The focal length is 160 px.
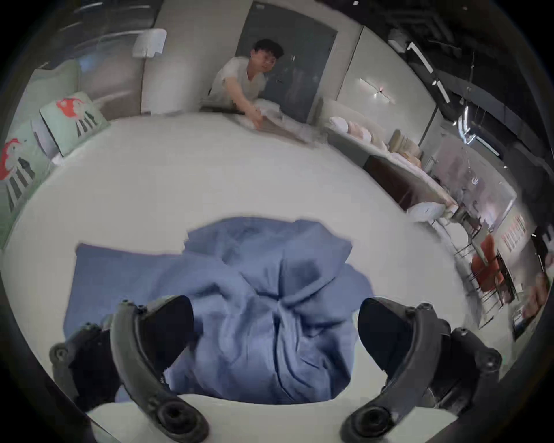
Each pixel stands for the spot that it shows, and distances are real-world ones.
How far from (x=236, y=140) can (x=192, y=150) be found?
0.664ft

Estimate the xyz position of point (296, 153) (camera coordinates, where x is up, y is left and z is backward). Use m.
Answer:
(0.276, -0.078, -0.629)

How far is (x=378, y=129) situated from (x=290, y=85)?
211.3 centimetres

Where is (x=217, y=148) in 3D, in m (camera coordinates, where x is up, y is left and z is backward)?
(0.239, 0.198, -0.481)

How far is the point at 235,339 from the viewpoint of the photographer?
0.368 ft

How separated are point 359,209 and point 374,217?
0.059 m

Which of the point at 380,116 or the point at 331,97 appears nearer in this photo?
the point at 331,97

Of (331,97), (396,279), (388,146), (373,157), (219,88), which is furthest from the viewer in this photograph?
(388,146)

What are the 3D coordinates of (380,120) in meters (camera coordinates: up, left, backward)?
(2.271, -2.329, -2.778)

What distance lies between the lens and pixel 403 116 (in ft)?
9.085

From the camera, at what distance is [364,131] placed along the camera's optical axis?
95.88 inches

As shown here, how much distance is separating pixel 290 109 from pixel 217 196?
109.37 inches

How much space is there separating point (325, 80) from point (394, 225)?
294.1cm

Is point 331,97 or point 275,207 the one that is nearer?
point 275,207

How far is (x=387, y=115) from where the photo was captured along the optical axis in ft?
8.889

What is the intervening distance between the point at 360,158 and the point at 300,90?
1.618 meters

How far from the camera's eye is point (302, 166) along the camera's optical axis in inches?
21.20

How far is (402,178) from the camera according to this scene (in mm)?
1210

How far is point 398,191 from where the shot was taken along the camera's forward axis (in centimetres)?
124.6

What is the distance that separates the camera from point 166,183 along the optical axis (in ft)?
0.974

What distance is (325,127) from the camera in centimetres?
224.1

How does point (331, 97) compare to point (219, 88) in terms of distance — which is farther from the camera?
point (331, 97)

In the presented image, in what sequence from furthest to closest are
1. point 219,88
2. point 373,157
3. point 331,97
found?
point 331,97, point 373,157, point 219,88
